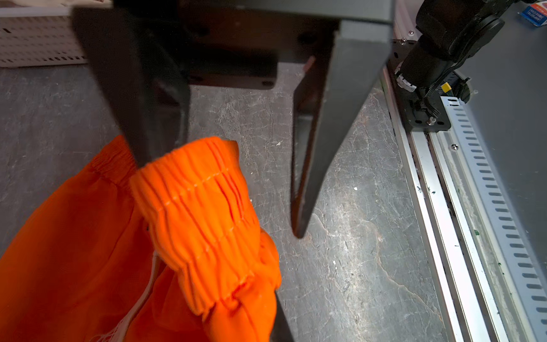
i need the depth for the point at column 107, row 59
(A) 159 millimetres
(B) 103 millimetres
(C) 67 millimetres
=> C
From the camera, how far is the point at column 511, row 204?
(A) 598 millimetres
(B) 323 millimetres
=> B
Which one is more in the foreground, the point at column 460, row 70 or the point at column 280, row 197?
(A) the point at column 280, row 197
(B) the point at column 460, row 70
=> A
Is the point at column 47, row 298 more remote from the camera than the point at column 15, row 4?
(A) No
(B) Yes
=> A
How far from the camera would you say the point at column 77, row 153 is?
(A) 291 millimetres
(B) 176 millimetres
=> A
